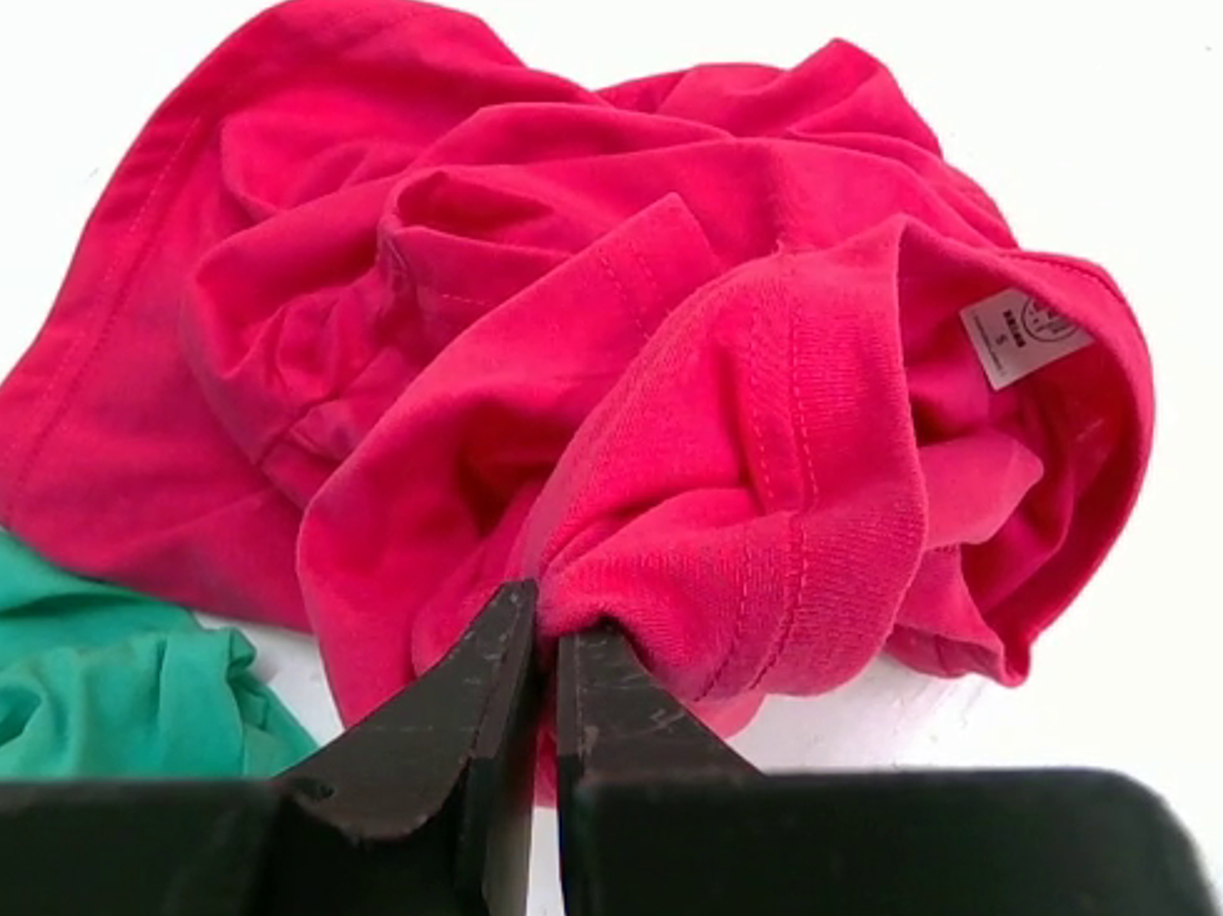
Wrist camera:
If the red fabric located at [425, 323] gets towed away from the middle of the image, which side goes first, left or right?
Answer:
Left.
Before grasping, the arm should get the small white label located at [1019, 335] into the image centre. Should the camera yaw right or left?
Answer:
Right.
